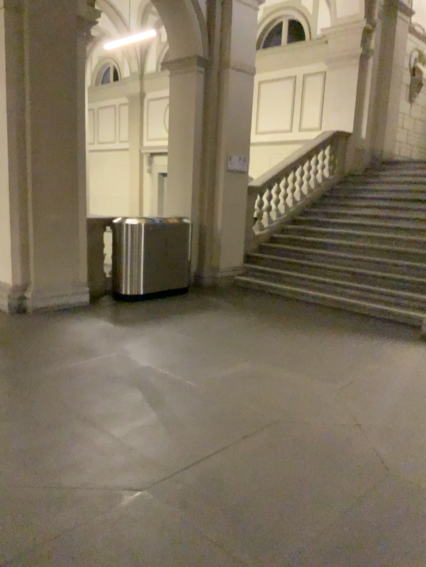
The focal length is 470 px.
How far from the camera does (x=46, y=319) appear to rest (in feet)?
16.0

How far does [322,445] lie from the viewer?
105 inches

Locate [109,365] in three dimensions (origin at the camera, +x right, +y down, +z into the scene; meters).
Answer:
(-0.81, 0.69, 3.69)

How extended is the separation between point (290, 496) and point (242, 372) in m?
1.54

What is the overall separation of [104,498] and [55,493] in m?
0.22

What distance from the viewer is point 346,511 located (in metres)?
2.11

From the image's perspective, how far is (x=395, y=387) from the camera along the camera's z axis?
350 centimetres

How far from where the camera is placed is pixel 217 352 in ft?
13.5

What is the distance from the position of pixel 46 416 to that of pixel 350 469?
176 cm

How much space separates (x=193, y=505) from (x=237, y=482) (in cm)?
27

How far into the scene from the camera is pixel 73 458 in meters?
2.41

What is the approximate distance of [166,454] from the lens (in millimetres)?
2502

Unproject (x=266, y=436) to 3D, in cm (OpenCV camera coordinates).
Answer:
(31, 92, 273)

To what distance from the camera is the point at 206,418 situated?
9.57 ft

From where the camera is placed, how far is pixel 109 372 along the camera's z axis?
356 cm

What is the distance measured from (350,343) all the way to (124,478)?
283cm

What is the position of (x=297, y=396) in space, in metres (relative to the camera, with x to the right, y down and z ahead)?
(0.59, 0.83, 3.30)
